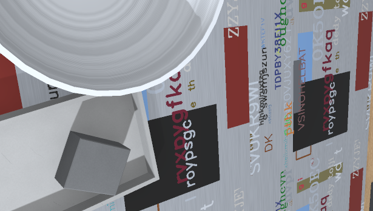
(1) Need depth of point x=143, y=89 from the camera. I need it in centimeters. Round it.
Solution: About 22 centimeters.
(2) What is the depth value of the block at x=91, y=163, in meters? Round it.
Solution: About 0.24 meters.
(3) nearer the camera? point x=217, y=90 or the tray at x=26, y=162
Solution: The tray at x=26, y=162.
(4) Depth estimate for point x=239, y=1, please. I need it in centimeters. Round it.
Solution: About 31 centimeters.
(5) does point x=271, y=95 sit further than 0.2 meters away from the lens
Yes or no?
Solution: Yes.
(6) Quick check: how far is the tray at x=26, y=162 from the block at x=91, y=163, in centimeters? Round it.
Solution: About 4 centimeters.
